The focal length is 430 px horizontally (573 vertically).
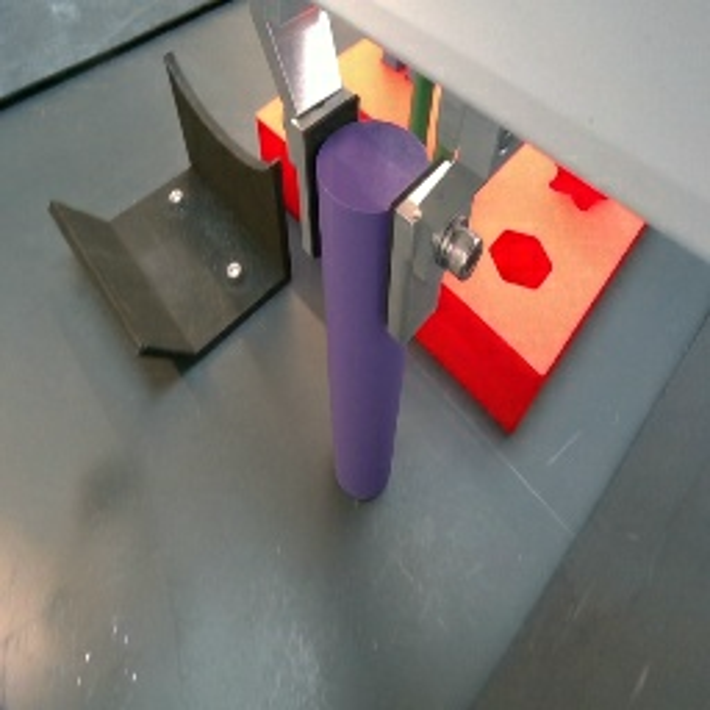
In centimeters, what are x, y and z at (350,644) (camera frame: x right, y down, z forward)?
(0.2, 10.5, 20.7)

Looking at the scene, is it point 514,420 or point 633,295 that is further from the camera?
point 633,295

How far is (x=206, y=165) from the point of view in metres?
0.316

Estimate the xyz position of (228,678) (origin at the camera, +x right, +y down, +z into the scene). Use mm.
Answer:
(-55, 113, 201)

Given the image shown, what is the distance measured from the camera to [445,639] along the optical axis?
0.209 metres

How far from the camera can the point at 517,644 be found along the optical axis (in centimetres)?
19.7

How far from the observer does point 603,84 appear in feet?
0.192

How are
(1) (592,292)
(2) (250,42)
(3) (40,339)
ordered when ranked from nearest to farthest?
1. (1) (592,292)
2. (3) (40,339)
3. (2) (250,42)

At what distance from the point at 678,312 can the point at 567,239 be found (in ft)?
0.365

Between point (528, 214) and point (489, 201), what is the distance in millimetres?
24

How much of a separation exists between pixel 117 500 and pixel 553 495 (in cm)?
24.0

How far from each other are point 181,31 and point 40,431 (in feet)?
1.130

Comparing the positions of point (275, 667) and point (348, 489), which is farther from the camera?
point (348, 489)

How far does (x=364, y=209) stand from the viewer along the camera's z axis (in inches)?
4.85

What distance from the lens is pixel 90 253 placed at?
0.868 feet

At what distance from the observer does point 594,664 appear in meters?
0.173

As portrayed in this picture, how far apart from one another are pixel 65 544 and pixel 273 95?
1.044 feet

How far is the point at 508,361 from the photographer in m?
0.227

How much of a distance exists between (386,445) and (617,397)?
0.512ft

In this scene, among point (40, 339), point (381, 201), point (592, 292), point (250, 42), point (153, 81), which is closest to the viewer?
point (381, 201)

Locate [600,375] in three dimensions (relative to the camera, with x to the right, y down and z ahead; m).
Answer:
(0.161, 0.010, 0.273)

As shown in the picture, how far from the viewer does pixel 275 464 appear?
24.5 cm

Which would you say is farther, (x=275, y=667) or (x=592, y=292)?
(x=592, y=292)
